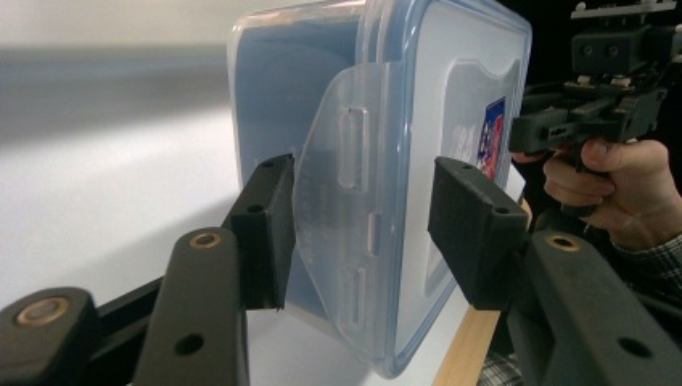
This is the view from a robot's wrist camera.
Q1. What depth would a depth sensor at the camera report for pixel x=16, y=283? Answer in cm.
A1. 12.5 cm

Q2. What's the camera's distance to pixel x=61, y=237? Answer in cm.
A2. 14.0 cm

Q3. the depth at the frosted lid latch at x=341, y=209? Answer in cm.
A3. 11.8 cm

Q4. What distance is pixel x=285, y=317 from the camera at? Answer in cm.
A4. 18.2 cm

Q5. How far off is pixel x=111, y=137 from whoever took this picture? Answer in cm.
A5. 17.3 cm

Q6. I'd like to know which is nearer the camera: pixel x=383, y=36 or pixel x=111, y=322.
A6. pixel x=111, y=322

